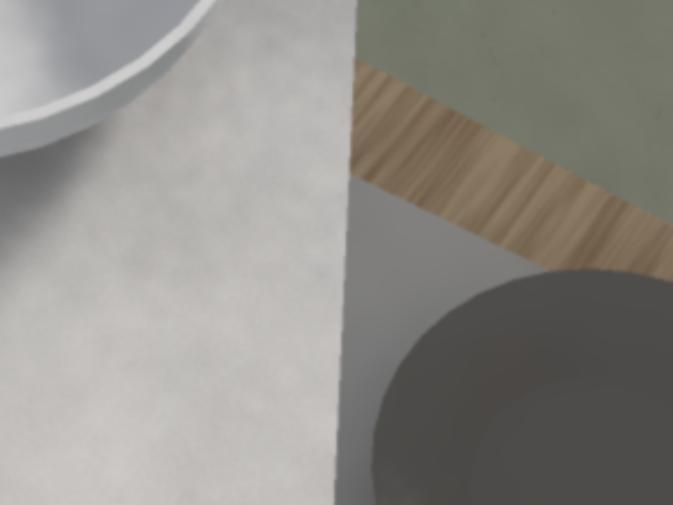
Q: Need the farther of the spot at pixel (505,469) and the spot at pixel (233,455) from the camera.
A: My answer is the spot at pixel (505,469).
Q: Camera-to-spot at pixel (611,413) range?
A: I'd estimate 25.1 in.
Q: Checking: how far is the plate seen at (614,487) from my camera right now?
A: That's 24.5 in.
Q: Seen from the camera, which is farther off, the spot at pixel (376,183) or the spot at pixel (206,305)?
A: The spot at pixel (376,183) is the farther one.
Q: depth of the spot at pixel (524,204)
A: 27.1 in.
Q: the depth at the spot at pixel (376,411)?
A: It's roughly 25.1 in from the lens.
